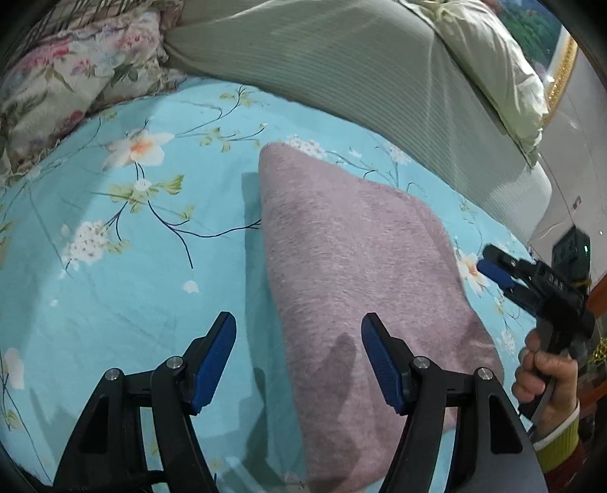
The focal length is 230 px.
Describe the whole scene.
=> A folded piece of mauve-grey fabric lies on a turquoise floral sheet, with a flowered pillow at the upper left and a long pale striped bolster along the back. Black gripper fingers with blue pads reach in from the bottom, and at the right a person's hand holds another black device with a blue pad. A bit of a gold-framed picture shows in the upper right corner.
When you look at this picture and think about how far things are from the camera, which would you say is nearer, the point at [155, 182] or the long grey-green striped bolster at [341, 57]?
=> point at [155, 182]
Is it the turquoise floral bed sheet at [113, 284] or the point at [333, 375] that's closer to the camera?
=> point at [333, 375]
Of the two, the point at [305, 241] and the point at [209, 412], which one is farther back?
=> point at [305, 241]
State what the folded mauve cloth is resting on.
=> The folded mauve cloth is resting on a turquoise sheet with a floral pattern.
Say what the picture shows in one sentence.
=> The picture shows black grippers with blue pads near a folded mauve cloth on a bed, with a person's hand holding one of the devices at the right.
